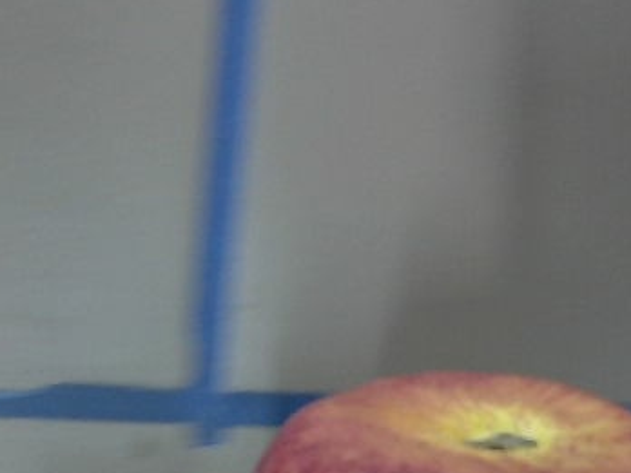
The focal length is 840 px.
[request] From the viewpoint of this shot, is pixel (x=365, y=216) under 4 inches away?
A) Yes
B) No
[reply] B) No
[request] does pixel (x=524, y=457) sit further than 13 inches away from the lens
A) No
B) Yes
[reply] A) No
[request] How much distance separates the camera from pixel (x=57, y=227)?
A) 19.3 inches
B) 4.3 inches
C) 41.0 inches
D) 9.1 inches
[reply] D) 9.1 inches
